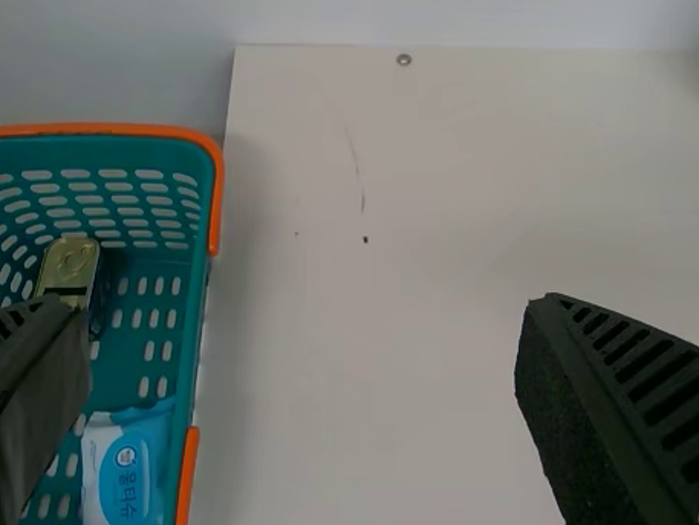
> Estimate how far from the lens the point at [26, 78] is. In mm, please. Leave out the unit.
632
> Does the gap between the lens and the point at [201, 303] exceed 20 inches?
No.
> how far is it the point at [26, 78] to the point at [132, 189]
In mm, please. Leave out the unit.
212
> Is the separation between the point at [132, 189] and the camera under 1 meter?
Yes.
